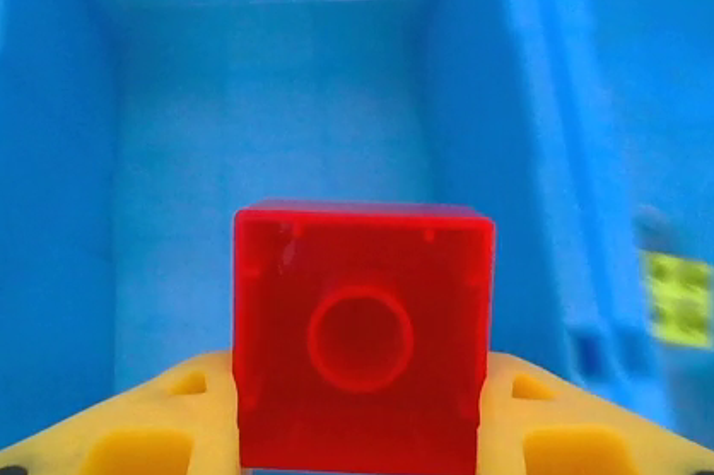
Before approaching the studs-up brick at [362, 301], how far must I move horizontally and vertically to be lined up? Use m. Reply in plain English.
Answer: 0.001m to the right and 0.023m up should do it.
